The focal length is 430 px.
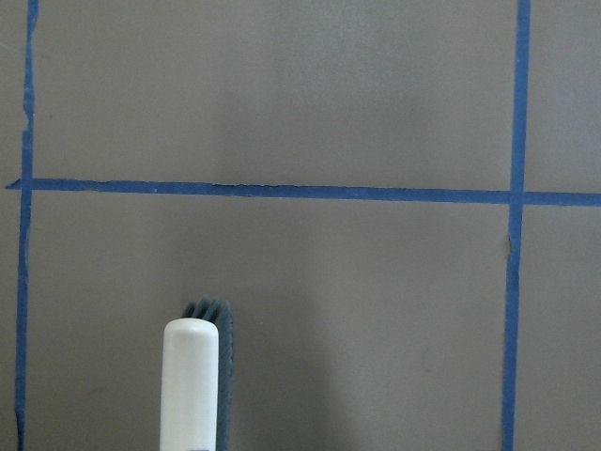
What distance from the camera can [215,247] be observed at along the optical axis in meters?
0.36

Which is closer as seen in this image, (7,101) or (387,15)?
(387,15)

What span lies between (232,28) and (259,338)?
254mm

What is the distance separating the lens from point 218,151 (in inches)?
14.01

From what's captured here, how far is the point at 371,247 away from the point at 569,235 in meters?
0.15

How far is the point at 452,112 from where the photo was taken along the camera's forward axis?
341 mm

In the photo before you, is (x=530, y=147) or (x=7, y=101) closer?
(x=530, y=147)

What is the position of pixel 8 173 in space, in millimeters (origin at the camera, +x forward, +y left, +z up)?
(370, 250, 43)

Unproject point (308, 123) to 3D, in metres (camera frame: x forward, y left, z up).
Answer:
(0.350, -0.005, 0.081)

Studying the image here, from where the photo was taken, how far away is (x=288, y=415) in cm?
35.4

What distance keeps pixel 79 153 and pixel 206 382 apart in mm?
218

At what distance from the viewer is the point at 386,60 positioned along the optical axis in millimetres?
344

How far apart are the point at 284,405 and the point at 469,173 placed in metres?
0.24

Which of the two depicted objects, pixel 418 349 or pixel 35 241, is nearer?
pixel 418 349

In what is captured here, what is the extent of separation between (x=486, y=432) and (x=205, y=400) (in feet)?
0.73

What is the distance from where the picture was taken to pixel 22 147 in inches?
14.52

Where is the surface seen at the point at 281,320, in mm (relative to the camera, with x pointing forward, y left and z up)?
(354, 17, -79)

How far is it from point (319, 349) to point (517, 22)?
301 millimetres

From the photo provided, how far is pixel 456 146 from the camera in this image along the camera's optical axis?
34.1 centimetres

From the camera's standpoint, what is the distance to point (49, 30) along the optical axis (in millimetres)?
366

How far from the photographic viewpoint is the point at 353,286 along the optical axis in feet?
1.15
